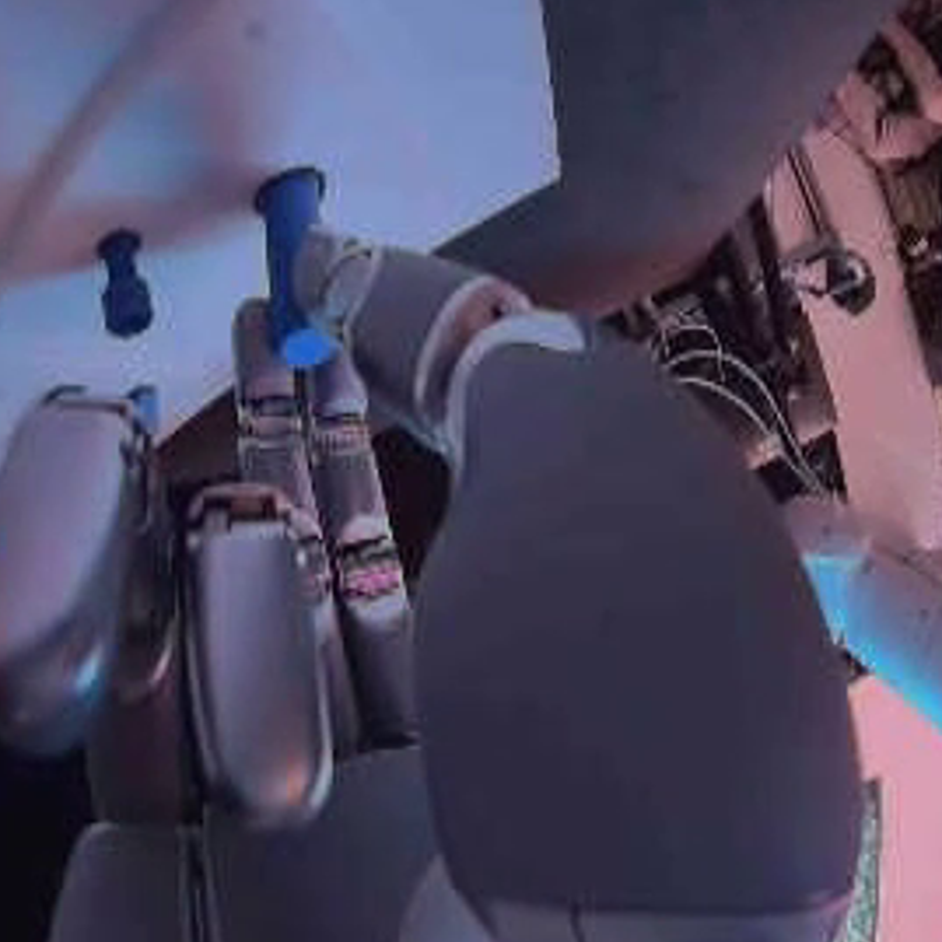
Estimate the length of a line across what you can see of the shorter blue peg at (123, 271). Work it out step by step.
Real span ≈ 2.3 cm
Edge pixels: (120, 233), (130, 337)
Apparent span = sqrt((130 - 120)^2 + (337 - 233)^2) = 104 px
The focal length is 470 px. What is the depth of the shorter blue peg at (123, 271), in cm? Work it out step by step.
Depth = focal length * real span / apparent span = 470 * 2.3 / 104 = 10.4 cm
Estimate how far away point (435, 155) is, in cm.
15.3
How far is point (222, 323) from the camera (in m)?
0.186
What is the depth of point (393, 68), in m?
0.109
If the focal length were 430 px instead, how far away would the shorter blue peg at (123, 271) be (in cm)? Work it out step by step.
Depth = focal length * real span / apparent span = 430 * 2.3 / 104 = 9.5 cm
